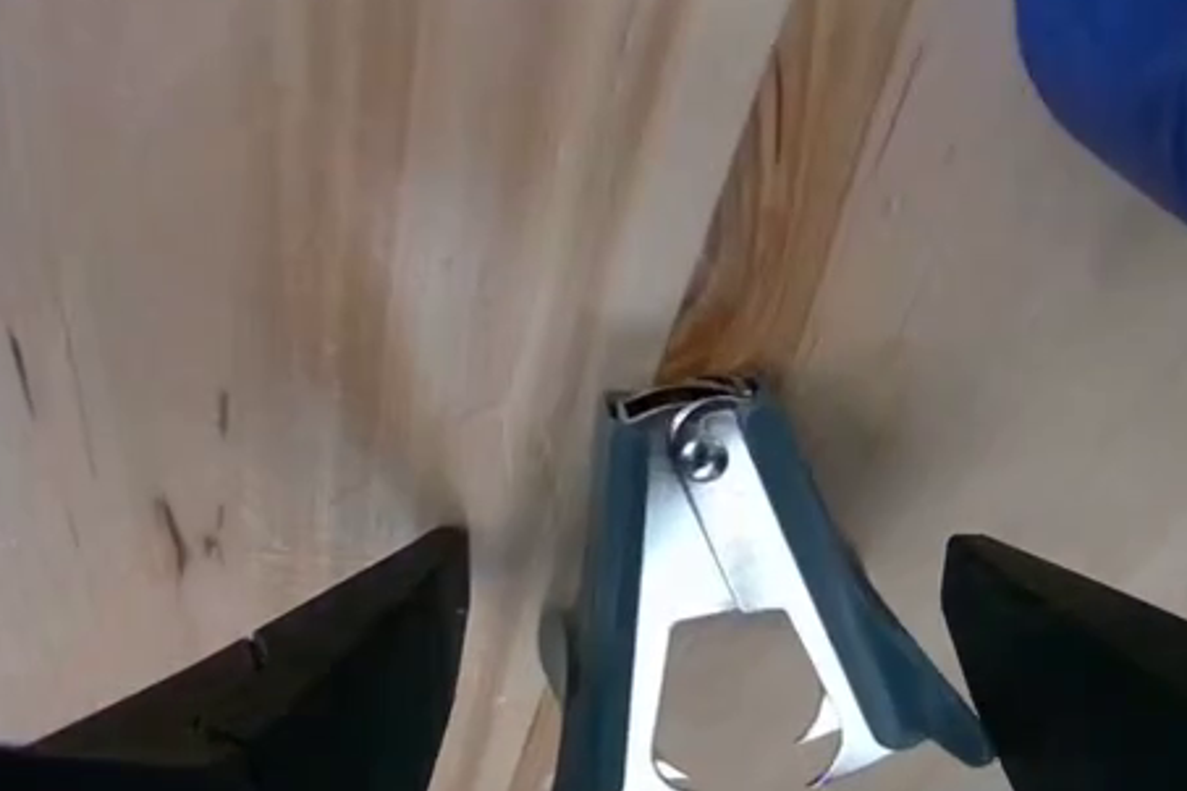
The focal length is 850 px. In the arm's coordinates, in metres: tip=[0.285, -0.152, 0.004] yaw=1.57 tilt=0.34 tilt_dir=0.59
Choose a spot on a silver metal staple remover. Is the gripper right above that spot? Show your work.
Silver metal staple remover: pixel (714, 535)
Spot straight below the gripper: (694, 551)
Error right in the image ~ -0.003 m
Error up in the image ~ 0.018 m
Image right, in the arm's axes = (cos(yaw), sin(yaw)) = (cos(1.57), sin(1.57)) = (0.001, 1.000)
Image up, in the arm's axes = (-sin(yaw), cos(yaw)) = (-1.000, 0.001)
Move = error right * image right + error up * image up = -0.003 * (0.001, 1.000) + 0.018 * (-1.000, 0.001) = (-0.018, -0.003) m
New position = tip + move = (0.285, -0.152) + (-0.018, -0.003) = (0.267, -0.155) m
Distance to move = sqrt((-0.018)**2 + (-0.003)**2) = 0.018 m
Lined up (within 0.02 m)? 0.018 < 0.02, so yes
